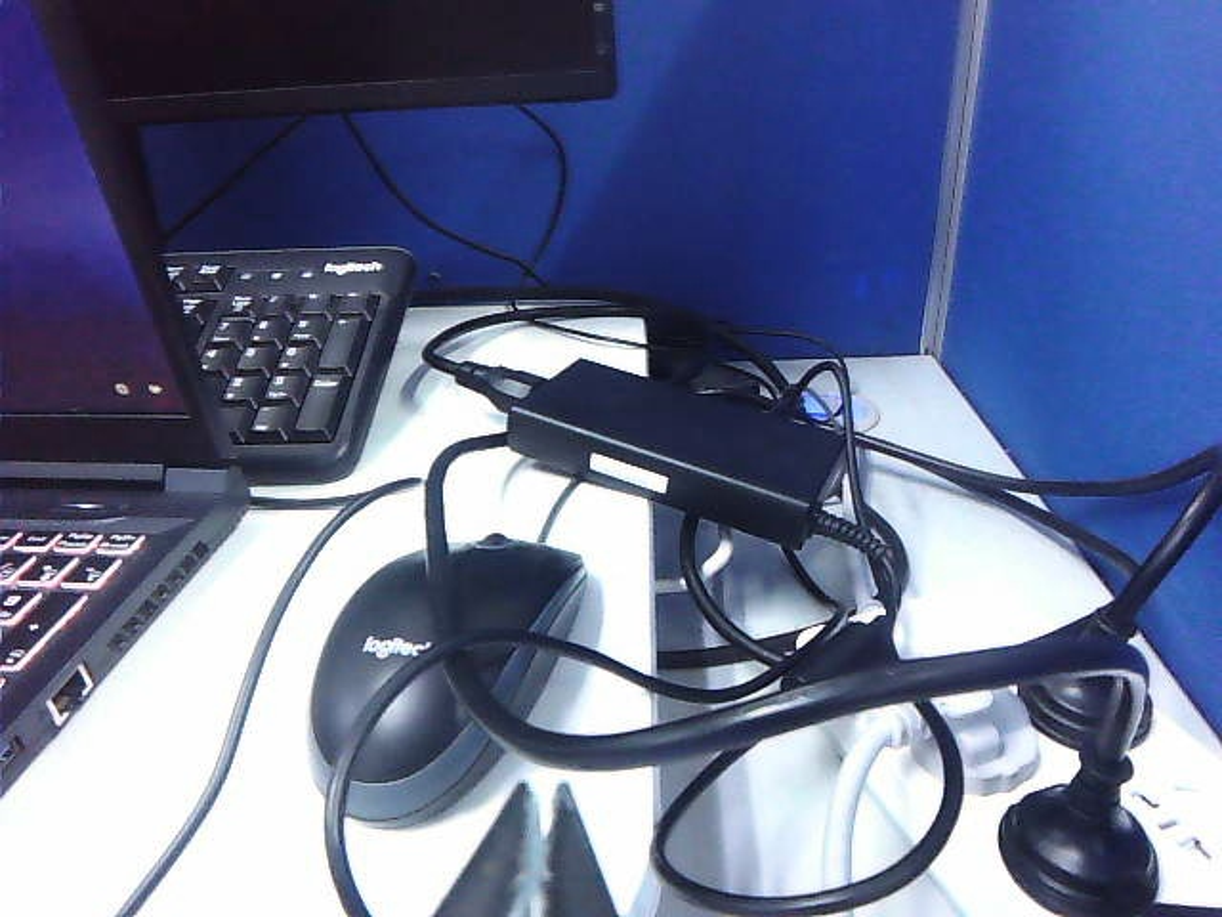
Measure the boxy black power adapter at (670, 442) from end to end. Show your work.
Physical size ~ 12.9 cm
Edge pixels: (528, 395), (827, 494)
Size in pixels = sqrt((827 - 528)**2 + (494 - 395)**2) = 315 px
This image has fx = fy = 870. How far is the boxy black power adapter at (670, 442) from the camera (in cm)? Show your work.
Depth = focal length * physical size / size in pixels = 870 * 12.9 / 315 = 35.6 cm
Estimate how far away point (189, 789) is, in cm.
22.8
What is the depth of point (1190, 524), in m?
0.25
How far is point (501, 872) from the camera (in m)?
0.08
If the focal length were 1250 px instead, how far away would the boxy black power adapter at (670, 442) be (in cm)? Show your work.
Depth = focal length * physical size / size in pixels = 1250 * 12.9 / 315 = 51.2 cm
